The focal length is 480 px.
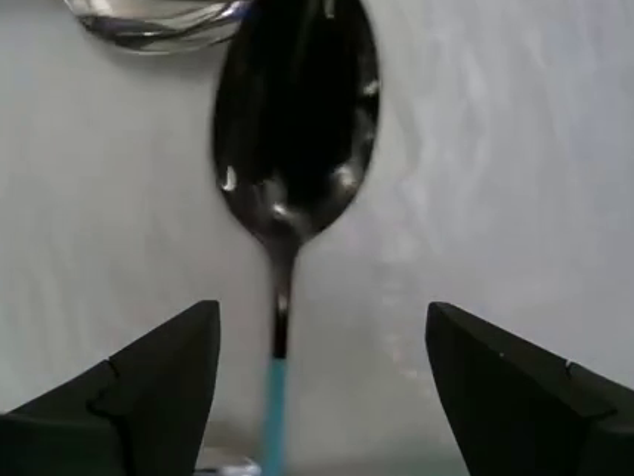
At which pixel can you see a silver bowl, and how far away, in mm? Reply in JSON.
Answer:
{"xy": [157, 2], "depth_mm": 121}

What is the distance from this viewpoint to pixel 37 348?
0.424ft

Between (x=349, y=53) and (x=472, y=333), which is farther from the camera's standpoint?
(x=349, y=53)

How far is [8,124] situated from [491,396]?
13.5 centimetres

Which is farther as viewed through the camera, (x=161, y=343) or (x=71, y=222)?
(x=71, y=222)

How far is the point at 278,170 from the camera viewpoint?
0.135m

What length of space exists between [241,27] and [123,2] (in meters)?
0.032

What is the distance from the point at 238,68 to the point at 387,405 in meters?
0.108

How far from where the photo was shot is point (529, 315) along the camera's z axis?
15.4 cm

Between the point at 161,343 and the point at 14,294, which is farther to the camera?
the point at 14,294

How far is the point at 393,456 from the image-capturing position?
5.86 inches

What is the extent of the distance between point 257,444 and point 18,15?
0.138 metres

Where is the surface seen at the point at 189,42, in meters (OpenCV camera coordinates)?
(-0.035, -0.053, 0.127)

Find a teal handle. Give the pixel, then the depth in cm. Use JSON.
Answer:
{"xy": [274, 430], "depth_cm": 14.2}

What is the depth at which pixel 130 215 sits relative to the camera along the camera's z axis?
0.433 ft

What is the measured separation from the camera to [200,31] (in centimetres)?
12.8

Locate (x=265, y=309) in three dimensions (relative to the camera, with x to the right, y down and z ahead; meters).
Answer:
(-0.015, 0.021, 0.140)

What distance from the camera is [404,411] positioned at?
14.9cm

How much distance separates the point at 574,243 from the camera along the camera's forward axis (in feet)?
0.511
